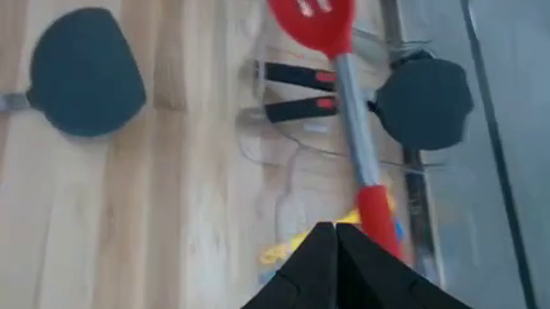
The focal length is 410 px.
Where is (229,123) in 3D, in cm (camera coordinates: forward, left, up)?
(51.0, 5.5, 3.7)

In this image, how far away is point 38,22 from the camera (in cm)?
45.7

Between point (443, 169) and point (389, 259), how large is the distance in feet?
1.81

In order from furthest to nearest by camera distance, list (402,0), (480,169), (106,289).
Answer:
(480,169) → (402,0) → (106,289)

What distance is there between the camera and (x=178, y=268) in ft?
1.42

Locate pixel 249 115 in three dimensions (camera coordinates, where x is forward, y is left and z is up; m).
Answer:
(0.525, 0.031, 0.048)

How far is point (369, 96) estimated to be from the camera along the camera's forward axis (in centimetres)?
54.1

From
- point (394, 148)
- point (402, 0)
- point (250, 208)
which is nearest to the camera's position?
point (250, 208)

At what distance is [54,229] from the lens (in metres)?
0.40

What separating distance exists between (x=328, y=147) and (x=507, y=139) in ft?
6.55

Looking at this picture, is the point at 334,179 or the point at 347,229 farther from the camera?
the point at 334,179

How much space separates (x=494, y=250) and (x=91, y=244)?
6.279ft

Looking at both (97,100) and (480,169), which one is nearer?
(97,100)

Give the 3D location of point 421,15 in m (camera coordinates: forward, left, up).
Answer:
(0.653, -0.233, 0.219)

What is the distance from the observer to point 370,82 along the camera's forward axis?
2.058 ft

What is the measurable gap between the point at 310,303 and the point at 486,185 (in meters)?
2.18

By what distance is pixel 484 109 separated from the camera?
2177mm

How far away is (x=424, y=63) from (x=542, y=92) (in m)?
2.42

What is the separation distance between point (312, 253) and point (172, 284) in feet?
1.24

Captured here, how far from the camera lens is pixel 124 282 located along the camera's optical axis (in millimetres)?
408

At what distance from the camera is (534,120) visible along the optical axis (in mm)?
2330

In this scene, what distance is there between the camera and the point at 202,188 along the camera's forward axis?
47.0cm
